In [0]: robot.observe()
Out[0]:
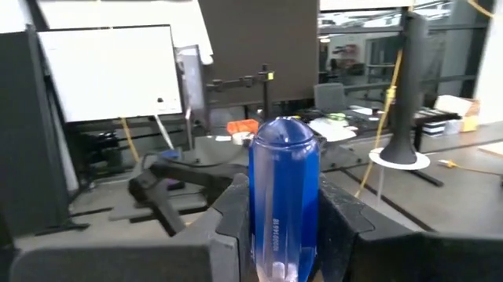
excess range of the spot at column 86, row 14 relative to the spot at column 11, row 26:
0.39m
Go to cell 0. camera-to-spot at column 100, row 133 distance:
3.06m
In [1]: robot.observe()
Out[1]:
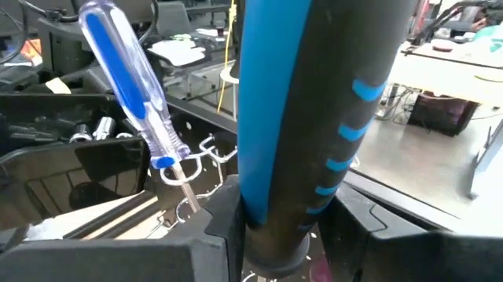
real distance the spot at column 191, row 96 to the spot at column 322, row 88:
3.31m
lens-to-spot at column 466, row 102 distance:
2.25m
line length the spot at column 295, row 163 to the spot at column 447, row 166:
2.60m
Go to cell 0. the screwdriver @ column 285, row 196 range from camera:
0.08m
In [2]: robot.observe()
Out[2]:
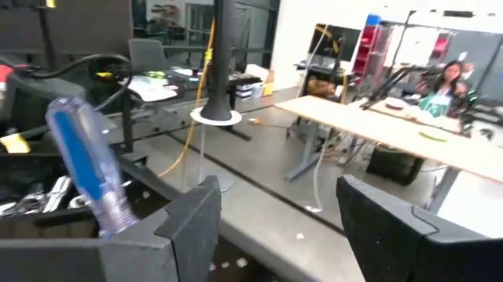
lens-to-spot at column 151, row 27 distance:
3.35m
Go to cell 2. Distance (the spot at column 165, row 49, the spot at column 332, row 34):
2.24m
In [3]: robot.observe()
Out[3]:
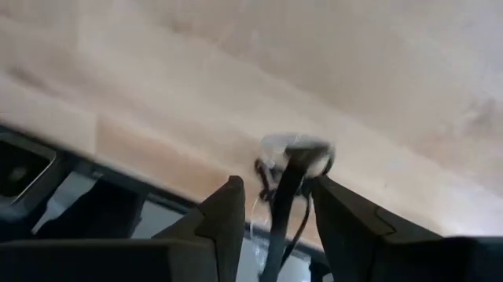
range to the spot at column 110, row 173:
0.21m
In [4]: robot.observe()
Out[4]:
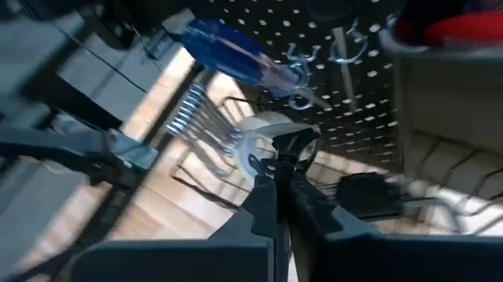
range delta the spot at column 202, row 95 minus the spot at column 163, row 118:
-0.37m
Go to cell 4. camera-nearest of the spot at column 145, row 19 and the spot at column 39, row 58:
the spot at column 145, row 19
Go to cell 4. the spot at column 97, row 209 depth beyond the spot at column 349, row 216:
0.50m
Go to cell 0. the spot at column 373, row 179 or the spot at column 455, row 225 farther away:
the spot at column 373, row 179
